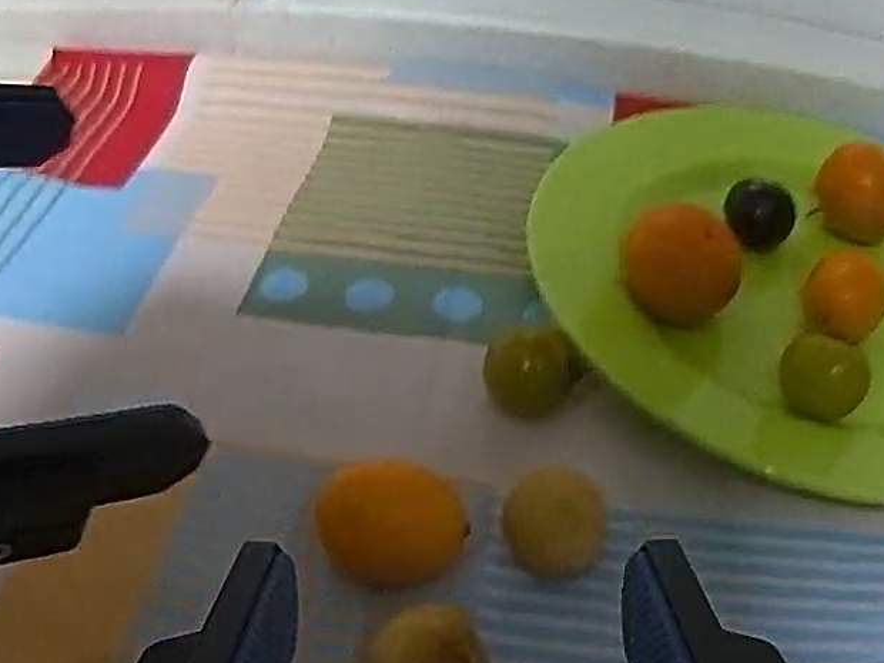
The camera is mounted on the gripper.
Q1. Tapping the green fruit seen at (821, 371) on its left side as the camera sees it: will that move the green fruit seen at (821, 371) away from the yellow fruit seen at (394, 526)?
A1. Yes.

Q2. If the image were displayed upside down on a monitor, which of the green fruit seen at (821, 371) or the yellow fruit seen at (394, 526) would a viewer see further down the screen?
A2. The green fruit.

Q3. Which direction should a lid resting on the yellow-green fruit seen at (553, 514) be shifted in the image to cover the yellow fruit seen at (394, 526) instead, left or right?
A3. Left.

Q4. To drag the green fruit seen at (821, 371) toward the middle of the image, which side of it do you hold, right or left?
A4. Left.

